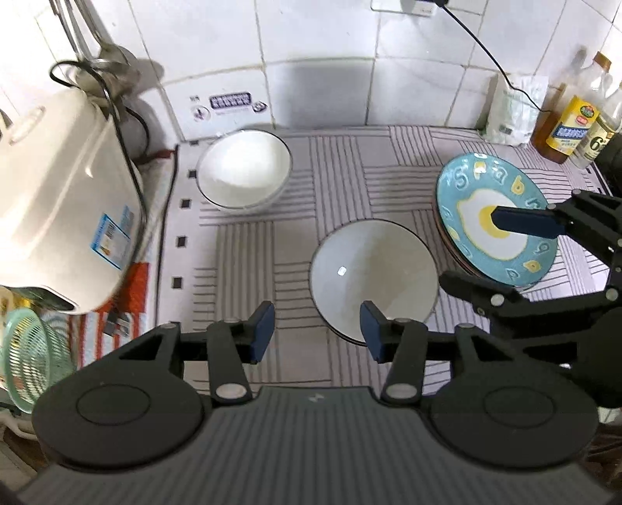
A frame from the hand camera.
Query: i need the depth for the blue egg-patterned ceramic plate at (476, 225)
Measure in cm. Digits only.
Result: 33.1
Query: i need the depth for pixel (466, 287)
Measure in cm. Digits only.
Result: 15.4
Query: i need the depth for the deep white ceramic bowl at (244, 172)
Measure in cm. Digits only.
Result: 37.9
Query: i need the depth for the grey line-patterned mat at (338, 175)
Measure in cm. Digits only.
Result: 39.3
Query: i need the depth for pixel (469, 134)
Measure in cm. Digits only.
Result: 43.6
Query: i need the depth for pixel (438, 252)
Measure in cm. Digits only.
Result: 34.1
Query: Is it pixel (269, 190) or pixel (93, 72) that's farther from the camera?
Result: pixel (269, 190)
Query: Looking at this photo, what's the depth of pixel (232, 262)? Measure in cm. Digits only.
Result: 34.1
